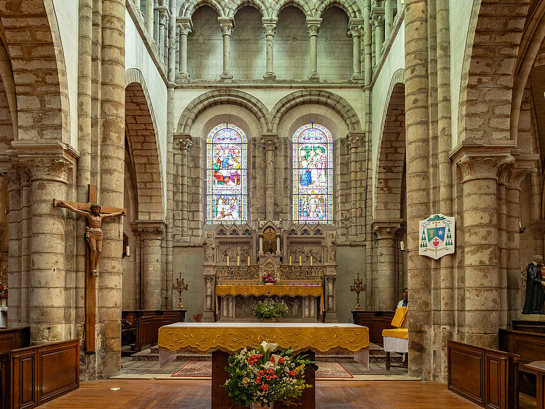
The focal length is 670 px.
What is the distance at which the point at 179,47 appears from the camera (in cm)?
2172

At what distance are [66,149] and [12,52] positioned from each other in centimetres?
172

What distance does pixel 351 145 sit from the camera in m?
21.3

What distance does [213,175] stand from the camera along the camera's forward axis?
22.1 m

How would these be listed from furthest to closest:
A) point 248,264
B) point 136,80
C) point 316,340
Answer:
point 248,264 → point 136,80 → point 316,340

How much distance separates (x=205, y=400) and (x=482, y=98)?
655 cm

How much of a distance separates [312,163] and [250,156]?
207 centimetres

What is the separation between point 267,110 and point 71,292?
11.6m

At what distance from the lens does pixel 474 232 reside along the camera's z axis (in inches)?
426

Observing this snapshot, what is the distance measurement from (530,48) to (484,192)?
2478 millimetres

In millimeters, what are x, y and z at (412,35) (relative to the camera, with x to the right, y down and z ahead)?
(2648, -3211, 12723)

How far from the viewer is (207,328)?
822 centimetres

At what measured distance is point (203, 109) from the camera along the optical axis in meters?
21.7

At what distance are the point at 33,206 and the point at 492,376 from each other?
7326mm

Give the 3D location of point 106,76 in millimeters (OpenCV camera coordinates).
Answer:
(-3089, -2387, 12471)

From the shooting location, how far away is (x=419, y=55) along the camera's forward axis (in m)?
12.6

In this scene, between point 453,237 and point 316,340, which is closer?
point 316,340

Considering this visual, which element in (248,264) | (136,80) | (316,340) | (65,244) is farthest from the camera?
(248,264)

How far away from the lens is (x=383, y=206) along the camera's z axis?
1992 cm

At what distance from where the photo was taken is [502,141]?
1079 cm

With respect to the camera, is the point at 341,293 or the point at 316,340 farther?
the point at 341,293

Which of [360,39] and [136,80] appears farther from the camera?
[360,39]

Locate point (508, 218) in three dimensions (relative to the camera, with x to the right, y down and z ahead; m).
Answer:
(4.08, 0.24, 11.61)
